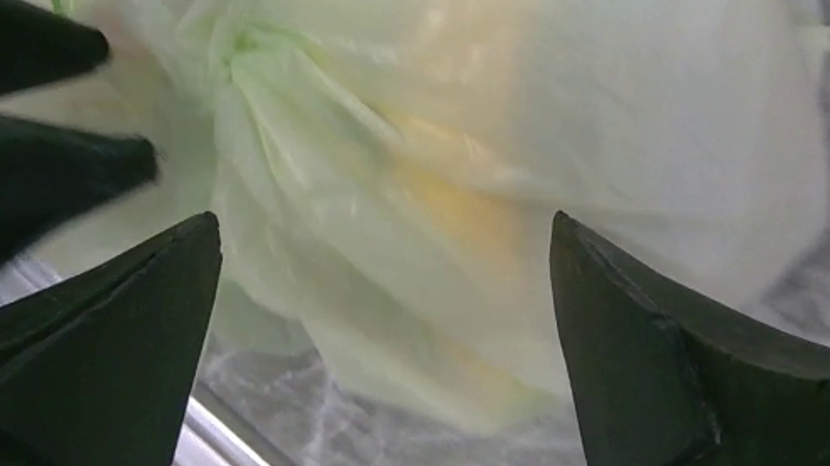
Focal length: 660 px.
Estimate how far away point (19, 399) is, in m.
0.074
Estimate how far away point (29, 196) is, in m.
0.149
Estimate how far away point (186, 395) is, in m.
0.128
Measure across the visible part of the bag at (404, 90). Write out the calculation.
Actual size: about 21.3 cm
Edges: (63, 90), (815, 90)
Size in pixels = 815 - 63 = 752 px
